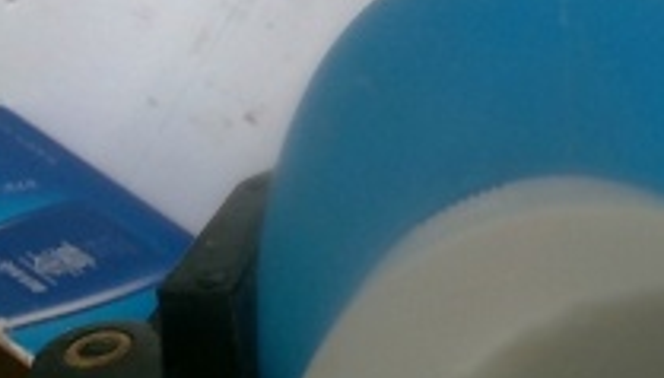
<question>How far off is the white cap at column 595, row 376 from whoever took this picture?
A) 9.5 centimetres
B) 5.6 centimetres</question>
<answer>B</answer>
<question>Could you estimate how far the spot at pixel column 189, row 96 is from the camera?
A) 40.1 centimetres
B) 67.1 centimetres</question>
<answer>A</answer>
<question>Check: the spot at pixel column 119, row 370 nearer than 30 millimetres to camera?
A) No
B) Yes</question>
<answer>A</answer>
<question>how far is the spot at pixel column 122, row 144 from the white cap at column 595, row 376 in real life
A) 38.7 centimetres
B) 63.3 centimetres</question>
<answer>A</answer>
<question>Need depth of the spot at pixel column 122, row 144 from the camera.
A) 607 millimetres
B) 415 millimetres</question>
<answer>B</answer>
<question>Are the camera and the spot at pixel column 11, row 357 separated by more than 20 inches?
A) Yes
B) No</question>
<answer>B</answer>
